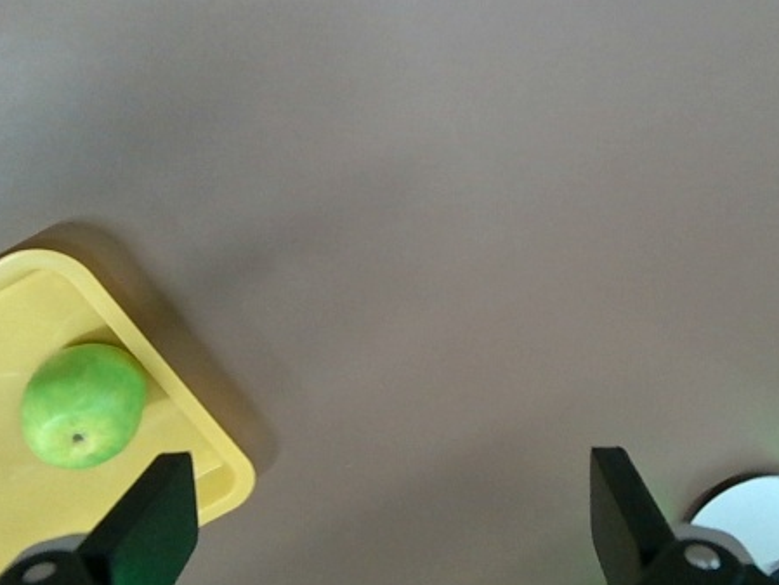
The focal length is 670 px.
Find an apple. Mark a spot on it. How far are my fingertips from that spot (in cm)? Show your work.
Where the fingertips would meet: at (393, 462), depth ≈ 16.4 cm
Apple: at (84, 396), depth ≈ 43.7 cm
Forward = object depth - fingertip depth = 43.7 - 16.4 = 27.3 cm
Right of the fingertips ≈ -22.1 cm
Down from the fingertips ≈ 5.7 cm
Distance = sqrt(forward^2 + right^2 + down^2) = sqrt(27.3^2 + (-22.1)^2 + 5.7^2) = 35.6 cm
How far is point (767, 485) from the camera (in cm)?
67.9
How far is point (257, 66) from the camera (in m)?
0.440
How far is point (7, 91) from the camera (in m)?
0.417
